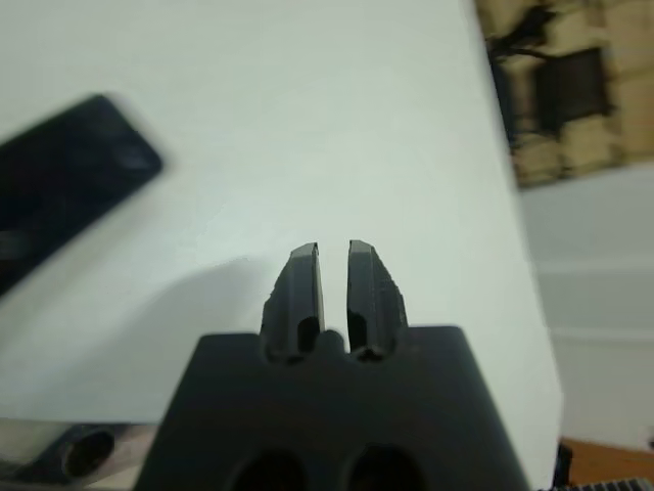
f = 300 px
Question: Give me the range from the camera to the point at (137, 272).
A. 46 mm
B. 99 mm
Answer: B

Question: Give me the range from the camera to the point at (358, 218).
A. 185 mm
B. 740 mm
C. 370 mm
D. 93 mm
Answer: A

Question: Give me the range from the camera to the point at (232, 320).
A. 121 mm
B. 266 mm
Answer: A

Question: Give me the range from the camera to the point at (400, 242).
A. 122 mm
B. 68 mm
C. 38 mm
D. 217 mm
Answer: D

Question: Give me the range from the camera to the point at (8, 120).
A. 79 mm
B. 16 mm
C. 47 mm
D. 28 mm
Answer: A

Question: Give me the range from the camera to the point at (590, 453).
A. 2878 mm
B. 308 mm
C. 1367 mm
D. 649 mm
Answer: C

